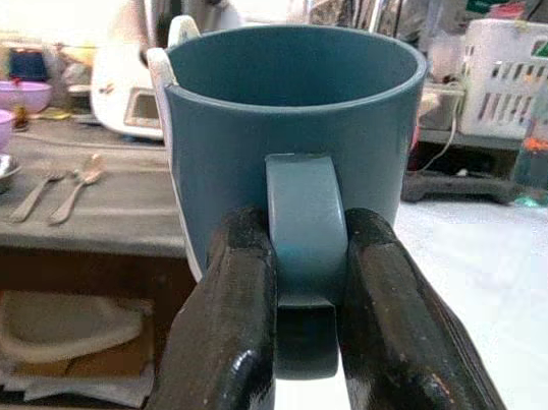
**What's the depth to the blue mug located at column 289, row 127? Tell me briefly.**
Around 3.5 inches.

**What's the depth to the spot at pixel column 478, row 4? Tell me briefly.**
Around 34.5 inches.

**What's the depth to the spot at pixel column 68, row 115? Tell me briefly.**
Around 37.5 inches.

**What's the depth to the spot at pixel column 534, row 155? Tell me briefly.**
Around 25.7 inches.

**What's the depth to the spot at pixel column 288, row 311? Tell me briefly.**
Around 3.3 inches.

